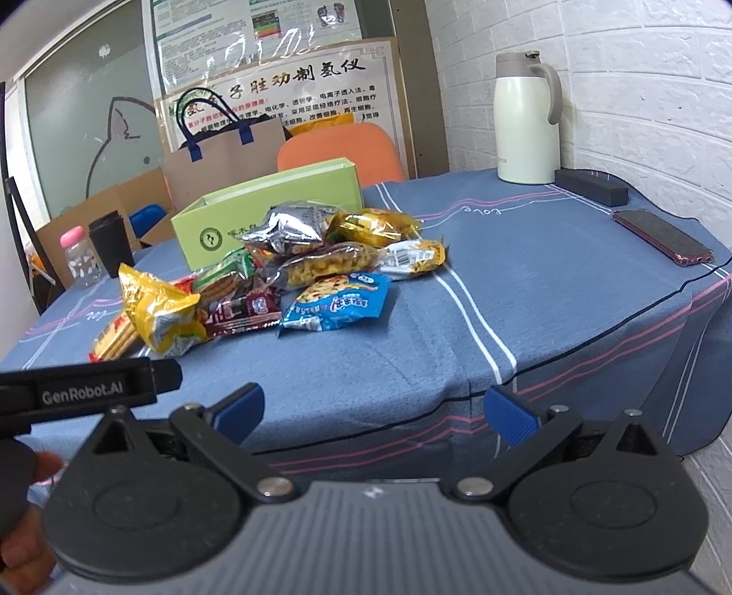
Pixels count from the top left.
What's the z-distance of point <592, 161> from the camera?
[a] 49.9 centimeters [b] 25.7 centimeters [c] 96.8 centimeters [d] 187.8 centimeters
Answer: [a]
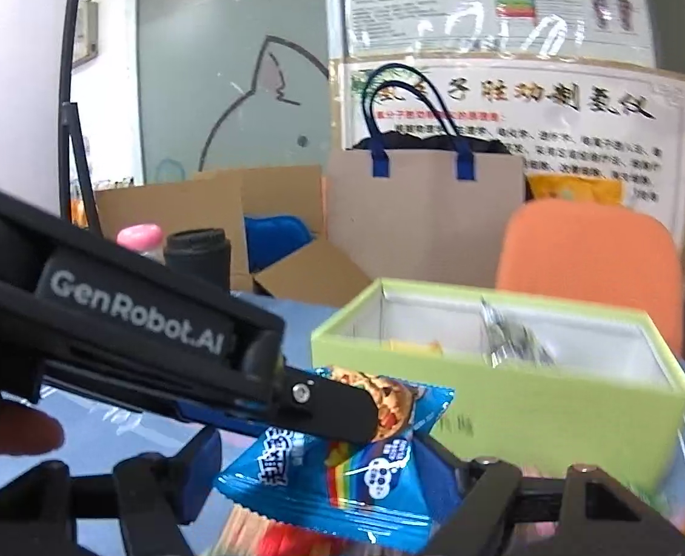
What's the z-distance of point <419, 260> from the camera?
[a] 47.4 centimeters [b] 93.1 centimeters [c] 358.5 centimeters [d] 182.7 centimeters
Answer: [b]
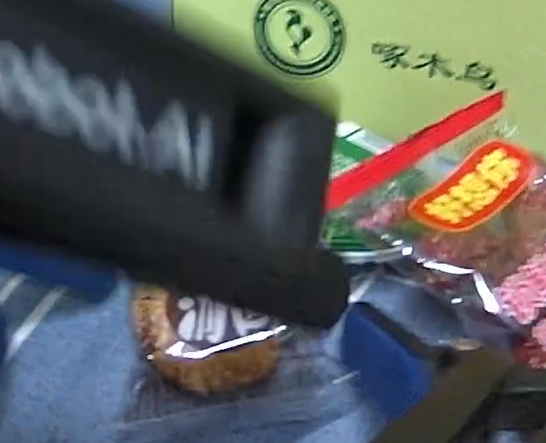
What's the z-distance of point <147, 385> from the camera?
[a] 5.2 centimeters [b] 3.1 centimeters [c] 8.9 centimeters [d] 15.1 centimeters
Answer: [d]
